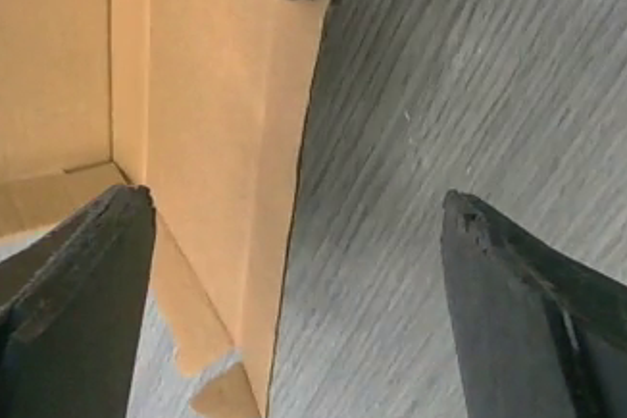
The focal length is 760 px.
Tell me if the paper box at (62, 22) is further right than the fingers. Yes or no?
No.
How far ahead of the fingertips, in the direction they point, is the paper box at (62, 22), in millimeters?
Projected onto the approach axis, the distance from the fingertips to the paper box at (62, 22) comes to 99 mm.
